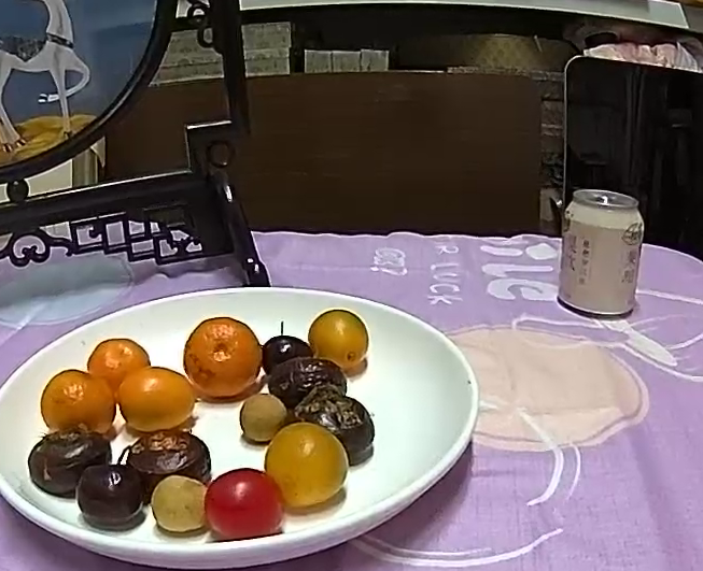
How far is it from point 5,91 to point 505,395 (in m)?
0.441

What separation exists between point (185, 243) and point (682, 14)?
1.056 meters

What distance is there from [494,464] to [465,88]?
3.113ft

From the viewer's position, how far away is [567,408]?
0.366m

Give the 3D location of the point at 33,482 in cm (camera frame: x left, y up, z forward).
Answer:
(15.1, -9.0, 27.8)

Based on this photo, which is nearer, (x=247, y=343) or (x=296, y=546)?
(x=296, y=546)

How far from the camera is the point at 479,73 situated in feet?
3.734

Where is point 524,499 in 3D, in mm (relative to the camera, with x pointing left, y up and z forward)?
(-84, -98, 293)

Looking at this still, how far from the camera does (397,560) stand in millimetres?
260

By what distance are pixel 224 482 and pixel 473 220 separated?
101.0 centimetres

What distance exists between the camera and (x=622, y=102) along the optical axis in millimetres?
1059

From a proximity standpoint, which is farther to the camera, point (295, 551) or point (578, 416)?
point (578, 416)

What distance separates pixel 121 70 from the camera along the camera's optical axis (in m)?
0.506

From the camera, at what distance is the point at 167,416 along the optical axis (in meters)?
0.326

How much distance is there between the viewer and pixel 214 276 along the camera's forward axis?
58.9 cm

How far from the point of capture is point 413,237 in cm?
67.0

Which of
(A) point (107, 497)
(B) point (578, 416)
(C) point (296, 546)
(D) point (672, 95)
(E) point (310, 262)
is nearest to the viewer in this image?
(C) point (296, 546)

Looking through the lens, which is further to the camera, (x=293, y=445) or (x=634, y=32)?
(x=634, y=32)

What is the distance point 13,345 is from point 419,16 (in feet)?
3.355

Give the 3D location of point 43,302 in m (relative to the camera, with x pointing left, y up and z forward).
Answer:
(0.275, -0.008, 0.551)

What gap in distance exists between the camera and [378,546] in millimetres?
267

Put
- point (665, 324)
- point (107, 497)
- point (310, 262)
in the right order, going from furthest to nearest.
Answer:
point (310, 262)
point (665, 324)
point (107, 497)

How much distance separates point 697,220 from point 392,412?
3.261 ft
